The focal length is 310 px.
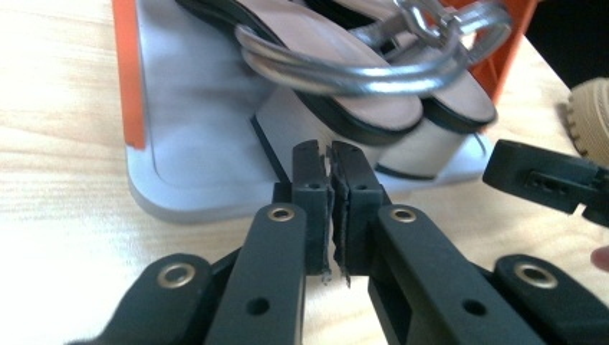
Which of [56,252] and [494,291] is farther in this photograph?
[56,252]

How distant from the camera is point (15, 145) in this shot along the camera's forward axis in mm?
119

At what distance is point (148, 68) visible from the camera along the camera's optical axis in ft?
0.491

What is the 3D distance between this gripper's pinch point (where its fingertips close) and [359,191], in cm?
3.2

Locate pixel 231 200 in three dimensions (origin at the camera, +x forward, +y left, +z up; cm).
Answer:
(13.2, 3.1, -1.2)

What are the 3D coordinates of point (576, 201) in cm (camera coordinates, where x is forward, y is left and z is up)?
(13.9, -12.2, -1.3)

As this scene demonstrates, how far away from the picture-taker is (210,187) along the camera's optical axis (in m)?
0.132

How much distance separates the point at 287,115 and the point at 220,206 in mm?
47

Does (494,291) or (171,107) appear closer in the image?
(494,291)

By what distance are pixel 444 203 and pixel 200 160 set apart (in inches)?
5.97

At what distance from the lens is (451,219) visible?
195 mm

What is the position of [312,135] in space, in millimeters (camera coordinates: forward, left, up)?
(114, -3, 13)

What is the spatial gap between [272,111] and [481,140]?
6.97 inches

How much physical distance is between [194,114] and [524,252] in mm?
224

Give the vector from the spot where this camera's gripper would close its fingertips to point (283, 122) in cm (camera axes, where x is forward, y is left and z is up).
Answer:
(1.8, 1.8, 2.3)

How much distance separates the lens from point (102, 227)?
0.117 metres

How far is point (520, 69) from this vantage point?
1.226 feet

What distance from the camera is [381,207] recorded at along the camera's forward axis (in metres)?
0.079

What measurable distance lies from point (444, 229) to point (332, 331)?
3.84 inches

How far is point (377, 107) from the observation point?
0.114 meters

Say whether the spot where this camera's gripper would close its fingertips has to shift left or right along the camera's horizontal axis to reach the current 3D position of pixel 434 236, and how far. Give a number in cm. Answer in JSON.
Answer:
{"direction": "right", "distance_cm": 1.9}

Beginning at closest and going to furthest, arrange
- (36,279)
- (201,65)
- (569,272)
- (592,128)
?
(36,279), (201,65), (569,272), (592,128)

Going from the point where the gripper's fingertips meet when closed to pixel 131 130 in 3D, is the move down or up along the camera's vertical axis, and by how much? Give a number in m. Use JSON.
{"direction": "up", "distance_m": 0.019}

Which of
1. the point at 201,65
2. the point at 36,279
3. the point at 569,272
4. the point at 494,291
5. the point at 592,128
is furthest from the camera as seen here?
the point at 592,128

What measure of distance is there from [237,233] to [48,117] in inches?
3.66

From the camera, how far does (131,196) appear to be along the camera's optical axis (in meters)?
0.127
